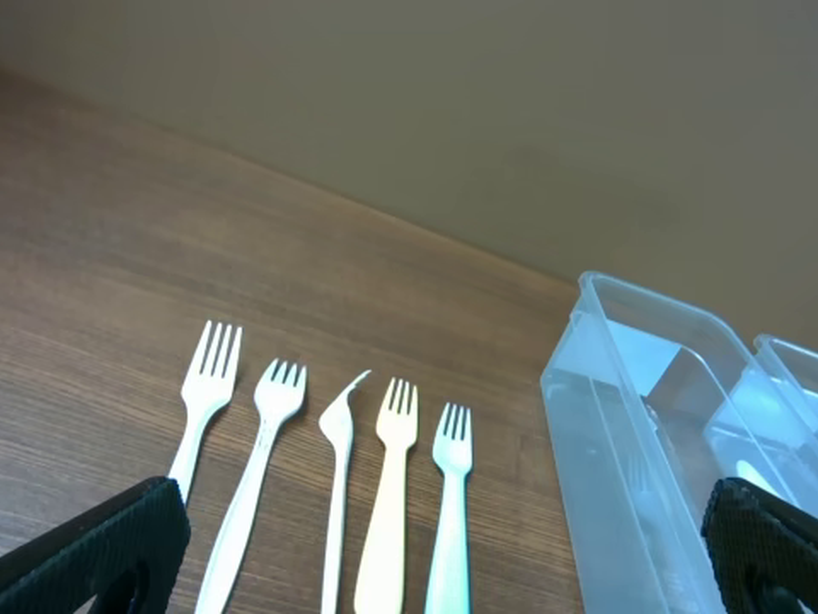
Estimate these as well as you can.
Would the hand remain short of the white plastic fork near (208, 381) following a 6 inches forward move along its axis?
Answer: yep
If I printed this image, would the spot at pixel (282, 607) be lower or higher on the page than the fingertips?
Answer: lower
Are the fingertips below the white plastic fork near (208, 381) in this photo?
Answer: yep
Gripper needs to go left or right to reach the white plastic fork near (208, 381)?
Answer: left
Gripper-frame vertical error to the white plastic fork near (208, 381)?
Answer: down 4.2 inches
